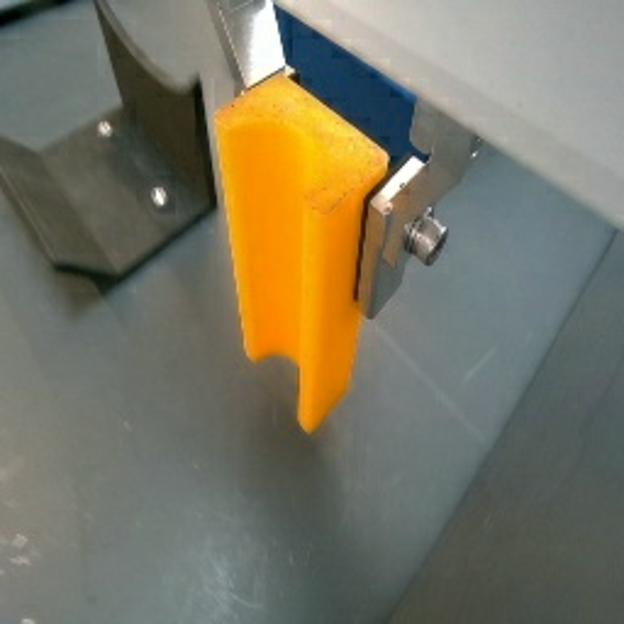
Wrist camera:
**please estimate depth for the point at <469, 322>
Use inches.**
9.4 inches

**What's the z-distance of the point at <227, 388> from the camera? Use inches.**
8.4 inches

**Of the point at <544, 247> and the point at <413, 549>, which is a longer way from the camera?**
the point at <544, 247>

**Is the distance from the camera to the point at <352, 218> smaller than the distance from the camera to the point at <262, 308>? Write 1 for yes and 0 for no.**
1

